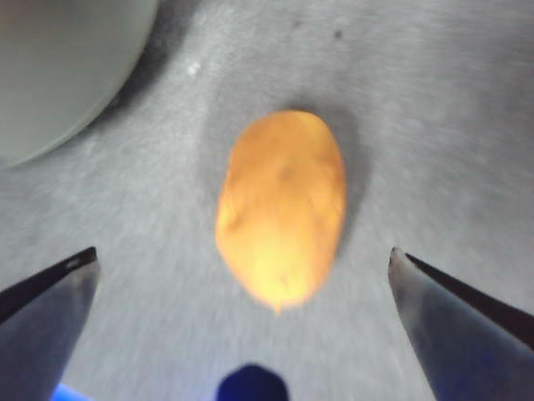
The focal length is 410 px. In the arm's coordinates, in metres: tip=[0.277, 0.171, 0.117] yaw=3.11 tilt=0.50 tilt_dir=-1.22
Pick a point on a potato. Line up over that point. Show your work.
Potato: pixel (281, 207)
Where the gripper would land: (267, 247)
Error right in the image: about 0.006 m
Error up in the image: about 0.018 m
Image right, in the arm's axes = (cos(yaw), sin(yaw)) = (cos(3.11), sin(3.11)) = (-1.000, 0.032)
Image up, in the arm's axes = (-sin(yaw), cos(yaw)) = (-0.032, -1.000)
Move = error right * image right + error up * image up = 0.006 * (-1.000, 0.032) + 0.018 * (-0.032, -1.000) = (-0.007, -0.018) m
Target = tip + move = (0.277, 0.171) + (-0.007, -0.018) = (0.270, 0.153) m
Distance to move = sqrt((-0.007)^2 + (-0.018)^2) = 0.019 m
Lined up already (within 0.02 m)? 0.019 < 0.02, so yes
